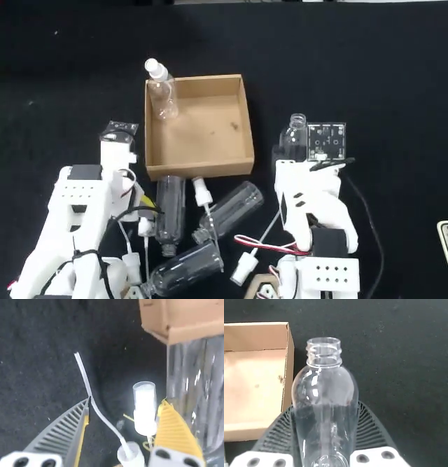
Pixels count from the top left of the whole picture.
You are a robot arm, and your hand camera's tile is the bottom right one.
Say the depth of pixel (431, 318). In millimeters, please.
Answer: 293
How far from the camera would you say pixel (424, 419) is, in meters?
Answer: 0.205
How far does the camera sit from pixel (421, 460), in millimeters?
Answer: 184
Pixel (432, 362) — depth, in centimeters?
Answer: 24.5
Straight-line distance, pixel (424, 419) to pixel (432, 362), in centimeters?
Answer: 9.5
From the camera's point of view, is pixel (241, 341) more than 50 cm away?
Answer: nope
